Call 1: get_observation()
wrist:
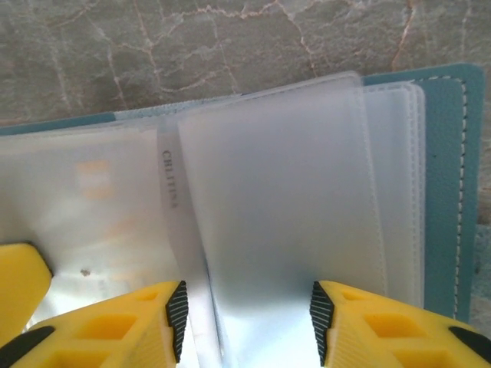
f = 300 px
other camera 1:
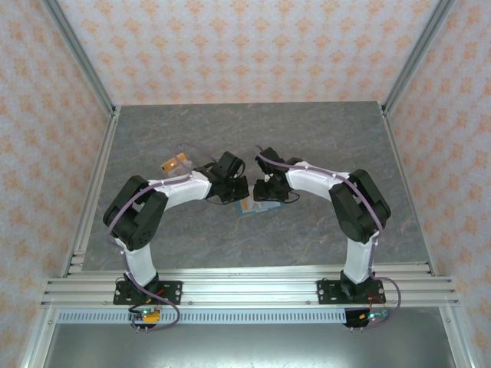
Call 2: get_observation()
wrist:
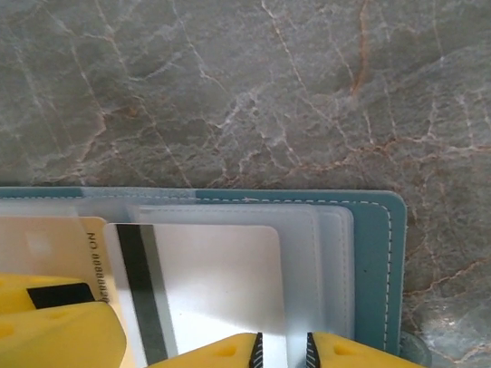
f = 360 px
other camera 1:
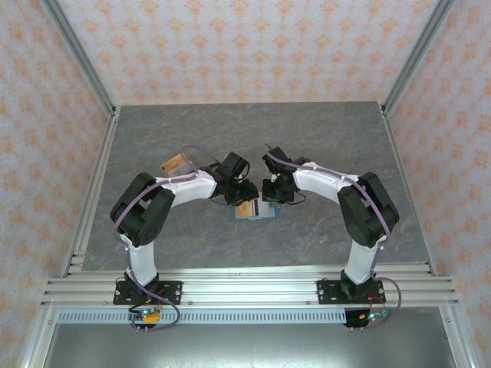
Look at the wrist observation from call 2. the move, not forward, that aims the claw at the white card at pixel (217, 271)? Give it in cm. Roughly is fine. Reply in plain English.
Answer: Needs 2 centimeters left and 1 centimeter up to point at the white card at pixel (217, 271).
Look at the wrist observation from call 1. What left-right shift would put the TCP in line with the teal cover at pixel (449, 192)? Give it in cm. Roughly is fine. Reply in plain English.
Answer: Probably 5 centimeters right.
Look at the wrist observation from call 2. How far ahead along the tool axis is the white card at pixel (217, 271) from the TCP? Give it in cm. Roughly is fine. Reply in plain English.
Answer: 2 centimeters along the approach axis.
